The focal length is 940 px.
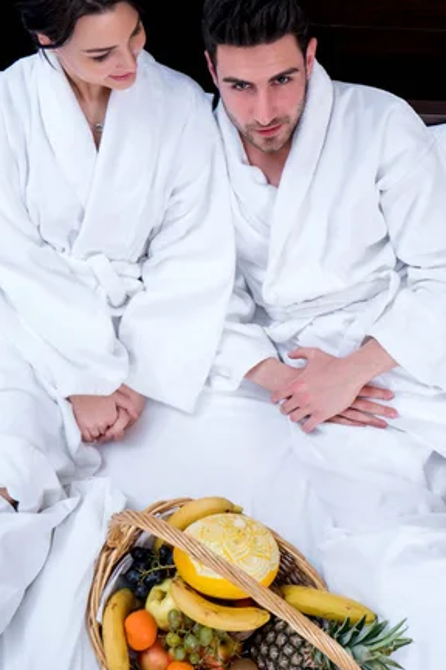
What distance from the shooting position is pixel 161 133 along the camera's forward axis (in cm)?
187

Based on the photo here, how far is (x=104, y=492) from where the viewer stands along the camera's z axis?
1.70m

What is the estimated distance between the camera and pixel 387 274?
1913 millimetres

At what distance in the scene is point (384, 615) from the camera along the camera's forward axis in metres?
1.52

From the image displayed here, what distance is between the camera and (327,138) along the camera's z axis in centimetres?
185

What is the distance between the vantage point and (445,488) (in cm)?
181

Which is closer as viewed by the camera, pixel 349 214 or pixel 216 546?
pixel 216 546

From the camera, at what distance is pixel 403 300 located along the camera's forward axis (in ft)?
6.06

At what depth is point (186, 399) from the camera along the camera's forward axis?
1902 mm

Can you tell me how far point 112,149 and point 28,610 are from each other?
34.4 inches

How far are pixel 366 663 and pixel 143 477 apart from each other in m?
0.60

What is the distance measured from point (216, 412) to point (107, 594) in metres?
0.50

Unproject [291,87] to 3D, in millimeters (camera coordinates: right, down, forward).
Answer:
(125, -449, 1718)

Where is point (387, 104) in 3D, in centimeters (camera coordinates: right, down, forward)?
(32, -45, 184)

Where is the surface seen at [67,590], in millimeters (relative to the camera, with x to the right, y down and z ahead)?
(-260, 427, 1572)

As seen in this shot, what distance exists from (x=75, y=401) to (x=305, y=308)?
1.68 feet

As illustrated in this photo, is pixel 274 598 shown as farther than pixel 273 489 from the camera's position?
No

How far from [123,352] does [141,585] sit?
0.52 metres

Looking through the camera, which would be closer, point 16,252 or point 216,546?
point 216,546

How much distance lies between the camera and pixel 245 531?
4.92 feet

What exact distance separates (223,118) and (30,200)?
42 centimetres
